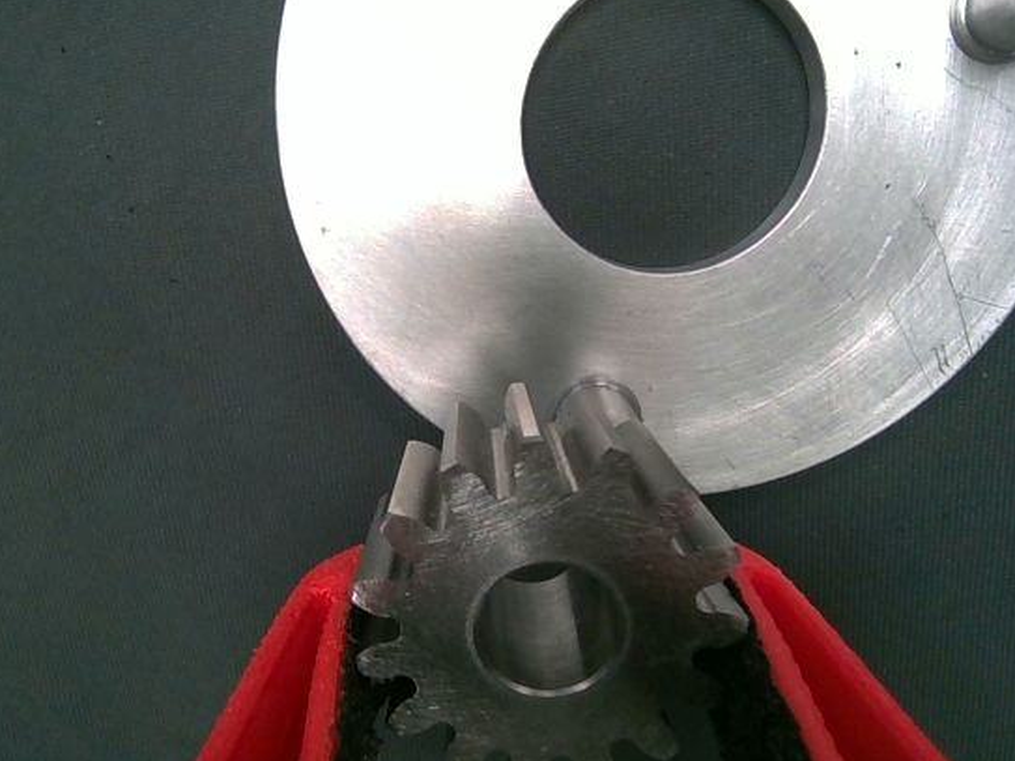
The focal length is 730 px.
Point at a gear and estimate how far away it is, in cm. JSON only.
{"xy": [546, 561], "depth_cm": 7.4}
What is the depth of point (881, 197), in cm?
12.3
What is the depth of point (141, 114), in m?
0.13
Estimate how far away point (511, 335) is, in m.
0.14
